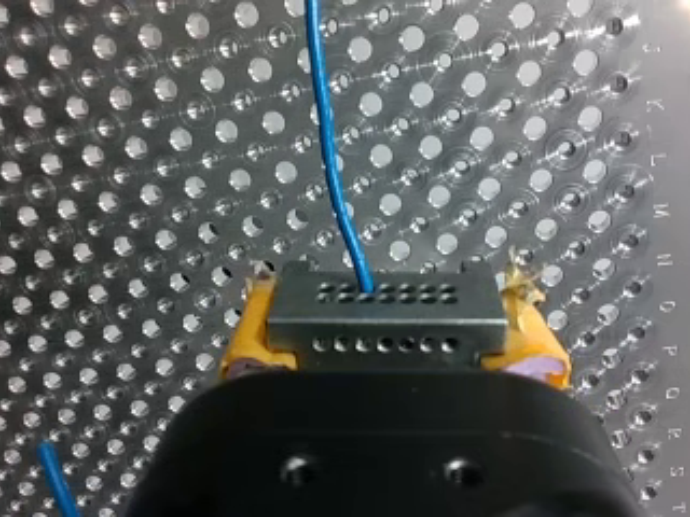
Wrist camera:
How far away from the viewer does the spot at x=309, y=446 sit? approx. 7.9 centimetres
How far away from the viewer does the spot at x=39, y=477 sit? approx. 34.5 centimetres
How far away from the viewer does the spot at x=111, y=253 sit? approx. 29.4 centimetres
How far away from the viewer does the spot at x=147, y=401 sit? approx. 31.7 centimetres
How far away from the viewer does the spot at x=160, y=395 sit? approx. 31.4 centimetres
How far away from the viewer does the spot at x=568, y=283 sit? approx. 25.9 centimetres
